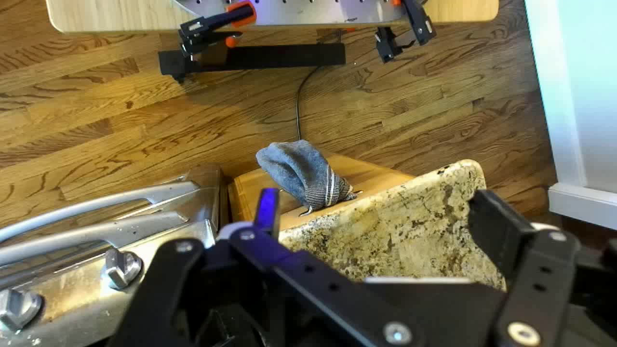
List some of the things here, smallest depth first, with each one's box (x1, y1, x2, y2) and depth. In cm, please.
- stainless steel stove: [0, 166, 228, 347], 48.1 cm
- blue cloth towel: [256, 140, 356, 214], 73.9 cm

